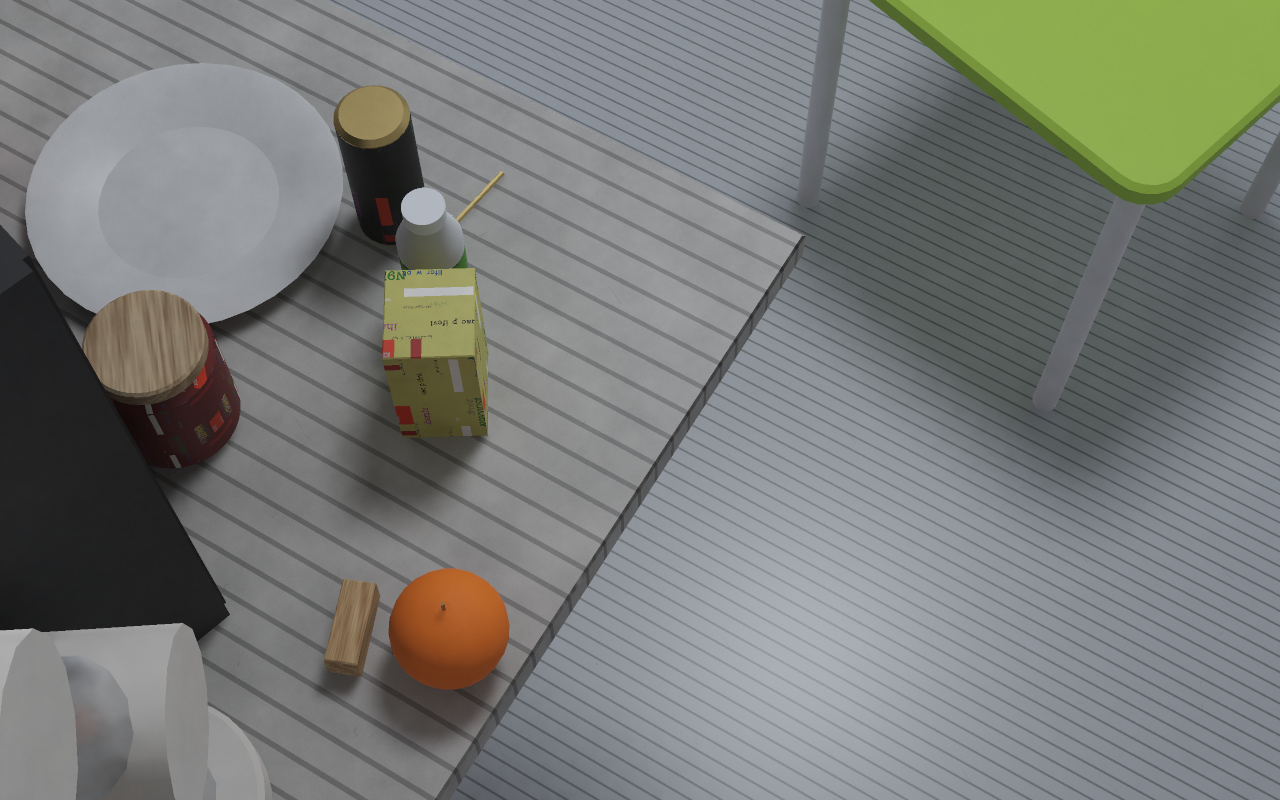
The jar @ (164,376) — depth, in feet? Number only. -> 3.9
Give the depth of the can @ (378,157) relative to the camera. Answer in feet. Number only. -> 4.1
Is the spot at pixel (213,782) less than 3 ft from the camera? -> no
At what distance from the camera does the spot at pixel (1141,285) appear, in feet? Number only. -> 7.1
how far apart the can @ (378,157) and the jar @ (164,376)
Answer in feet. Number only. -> 0.7
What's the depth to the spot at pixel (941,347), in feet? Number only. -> 7.0
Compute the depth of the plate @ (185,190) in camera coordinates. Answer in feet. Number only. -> 4.5
